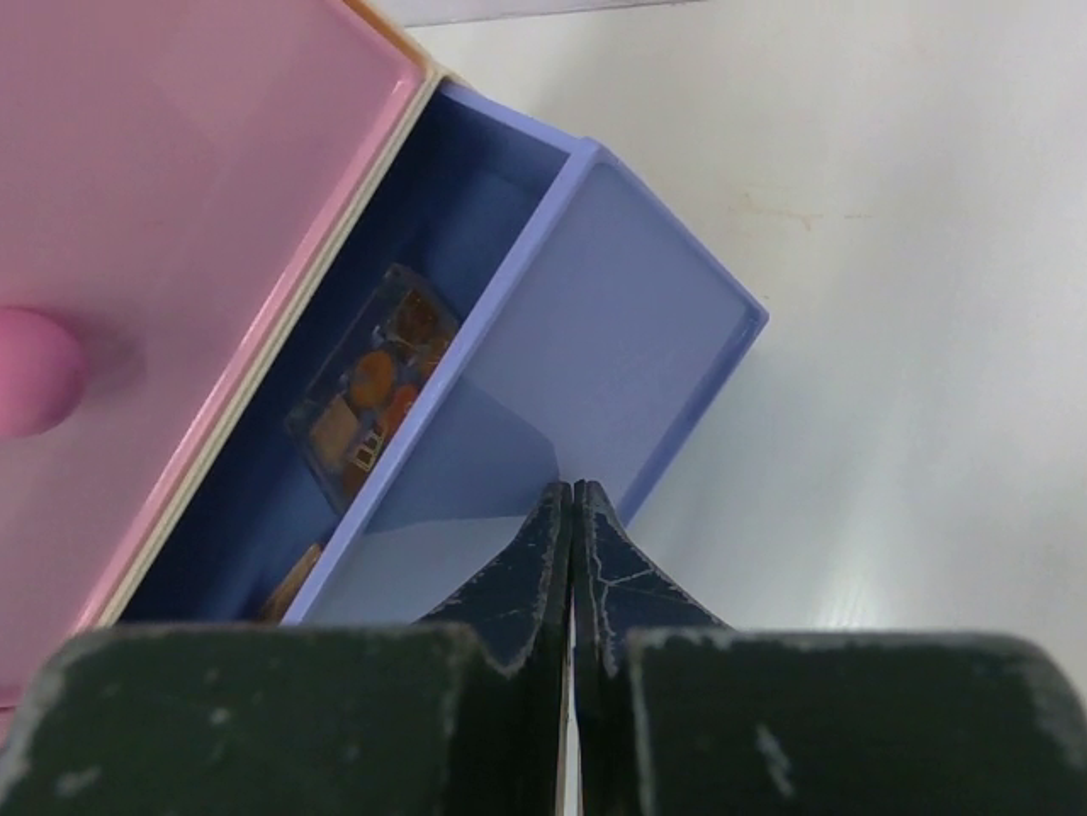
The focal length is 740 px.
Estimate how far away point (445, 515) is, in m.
0.137
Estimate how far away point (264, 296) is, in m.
0.155
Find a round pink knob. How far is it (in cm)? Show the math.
Location: (2, 361)
Opposite edges: (5, 308), (5, 436)
Size in pixels = 436 − 308 = 128 px
Physical size ≈ 2.3 cm
Depth = focal length × physical size / size in pixels = 740 × 2.3 / 128 = 13.3 cm
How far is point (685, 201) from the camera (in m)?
0.287
